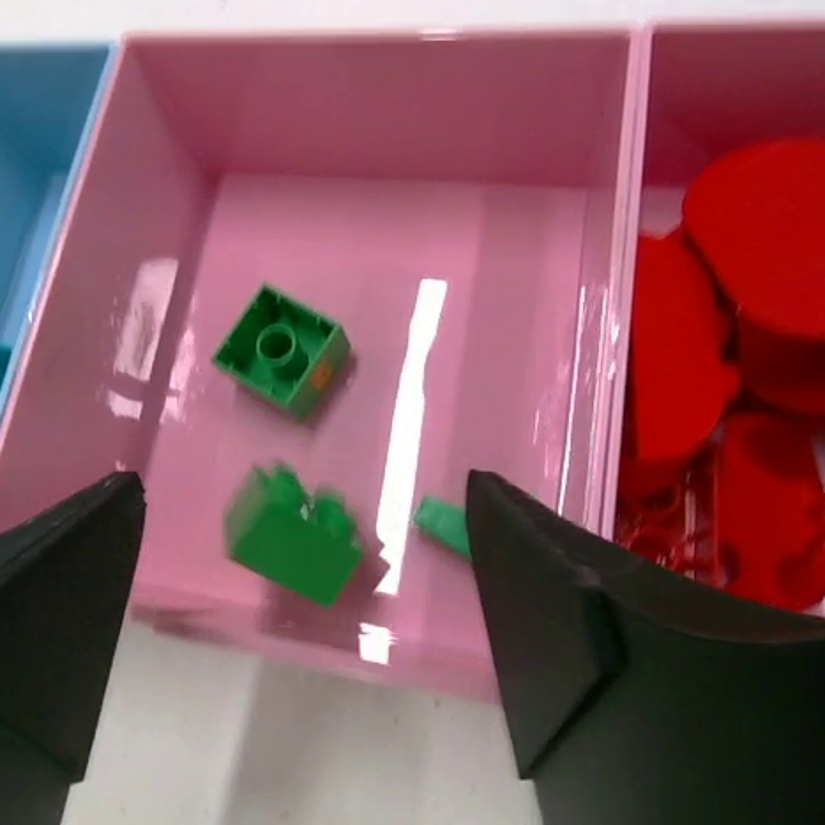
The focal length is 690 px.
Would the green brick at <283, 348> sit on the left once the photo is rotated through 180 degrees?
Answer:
No
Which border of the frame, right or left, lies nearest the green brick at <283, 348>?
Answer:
Left
